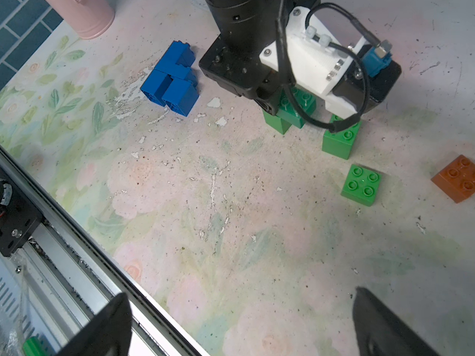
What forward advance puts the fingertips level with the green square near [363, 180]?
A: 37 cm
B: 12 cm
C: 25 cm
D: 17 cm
D
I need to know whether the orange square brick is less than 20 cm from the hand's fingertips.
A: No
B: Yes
A
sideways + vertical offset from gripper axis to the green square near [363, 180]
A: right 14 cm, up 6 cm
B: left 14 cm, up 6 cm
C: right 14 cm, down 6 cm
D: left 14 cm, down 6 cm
C
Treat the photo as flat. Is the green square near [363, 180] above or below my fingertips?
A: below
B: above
B
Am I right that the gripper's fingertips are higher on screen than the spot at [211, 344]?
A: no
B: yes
B
